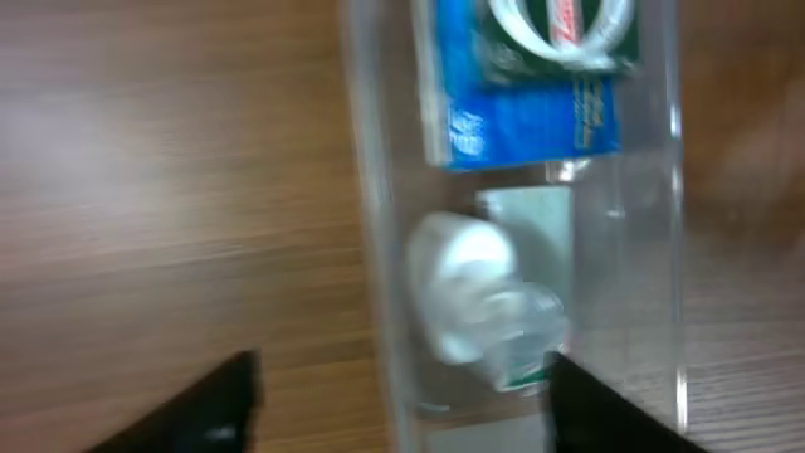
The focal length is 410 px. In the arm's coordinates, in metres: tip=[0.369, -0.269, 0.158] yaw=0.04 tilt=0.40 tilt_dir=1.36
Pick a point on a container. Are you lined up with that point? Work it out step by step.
Container: pixel (450, 415)
Going straight down, the gripper lands at: (374, 262)
Gap right in the image ≈ 0.053 m
Gap up in the image ≈ -0.105 m
Image right, in the arm's axes = (cos(yaw), sin(yaw)) = (cos(0.04), sin(0.04)) = (0.999, 0.040)
Image up, in the arm's axes = (-sin(yaw), cos(yaw)) = (-0.040, 0.999)
Move = gap right × image right + gap up × image up = 0.053 × (0.999, 0.040) + (-0.105) × (-0.040, 0.999) = (0.057, -0.103) m
Target = tip + move = (0.369, -0.269) + (0.057, -0.103) = (0.426, -0.372) m
Length of the move = √(0.057² + (-0.103)²) = 0.118 m
Lined up (within 0.02 m)? 0.118 ≥ 0.02, so no
